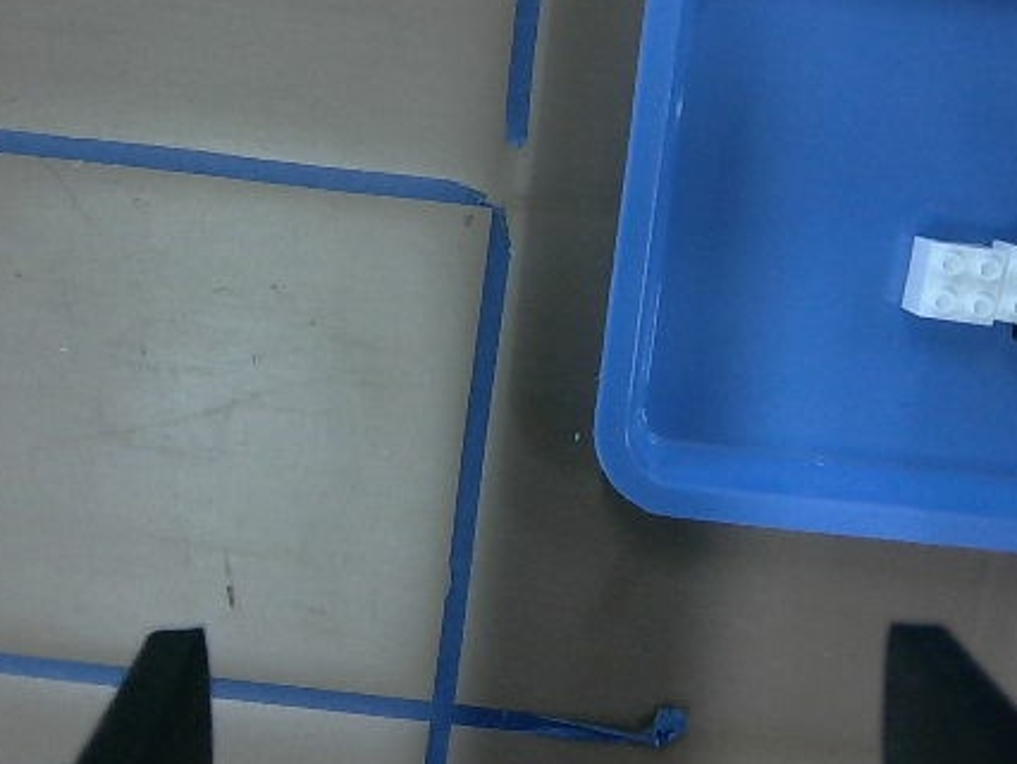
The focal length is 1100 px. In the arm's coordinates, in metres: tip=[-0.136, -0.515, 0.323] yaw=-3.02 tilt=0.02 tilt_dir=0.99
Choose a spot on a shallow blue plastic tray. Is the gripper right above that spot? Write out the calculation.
Shallow blue plastic tray: at (882, 63)
Going straight down, the gripper lands at: (503, 283)
Error right in the image ≈ 0.163 m
Error up in the image ≈ 0.096 m
Image right, in the arm's axes = (cos(yaw), sin(yaw)) = (cos(-3.02), sin(-3.02)) = (-0.993, -0.121)
Image up, in the arm's axes = (-sin(yaw), cos(yaw)) = (0.121, -0.993)
Move = error right · image right + error up · image up = 0.163 · (-0.993, -0.121) + 0.096 · (0.121, -0.993) = (-0.150, -0.115) m
New position = tip + move = (-0.136, -0.515) + (-0.150, -0.115) = (-0.286, -0.630) m
Length of the move = √((-0.150)² + (-0.115)²) = 0.189 m
Lined up (within 0.02 m)? 0.189 ≥ 0.02, so no
